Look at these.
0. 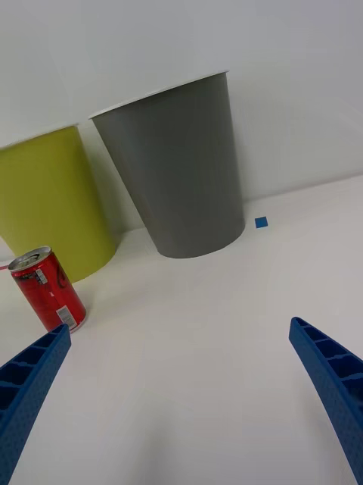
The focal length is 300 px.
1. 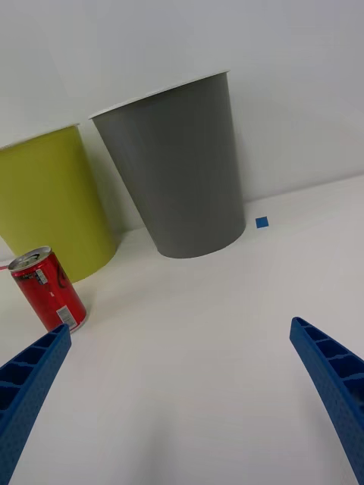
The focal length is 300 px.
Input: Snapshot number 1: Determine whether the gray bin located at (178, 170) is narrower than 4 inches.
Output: No
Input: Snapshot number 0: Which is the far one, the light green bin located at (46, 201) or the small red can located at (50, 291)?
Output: The light green bin
